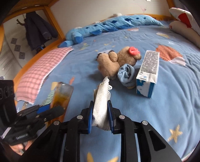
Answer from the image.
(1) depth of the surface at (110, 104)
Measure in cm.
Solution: 10.5
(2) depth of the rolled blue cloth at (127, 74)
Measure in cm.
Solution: 16.1
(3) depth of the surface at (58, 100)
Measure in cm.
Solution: 11.7
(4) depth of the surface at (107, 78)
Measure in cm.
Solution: 13.4
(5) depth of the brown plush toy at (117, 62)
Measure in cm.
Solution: 18.7
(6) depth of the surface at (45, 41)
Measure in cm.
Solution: 78.8
